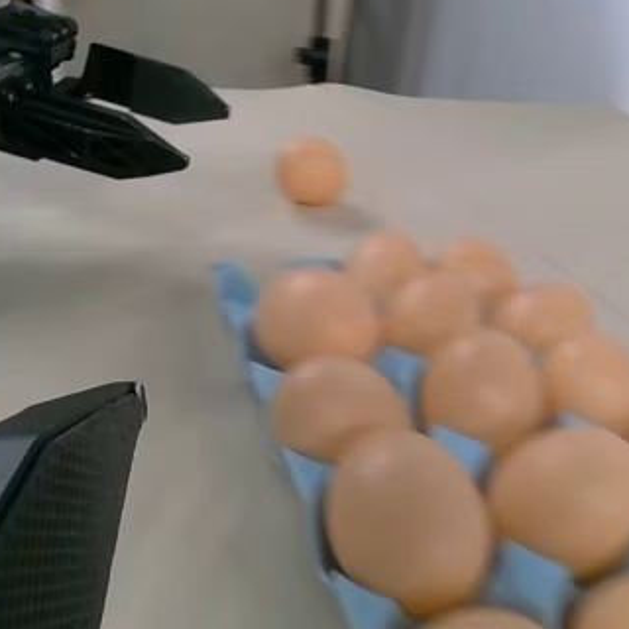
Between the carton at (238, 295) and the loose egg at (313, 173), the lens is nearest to the carton.
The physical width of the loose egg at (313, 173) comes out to 4.5 centimetres.
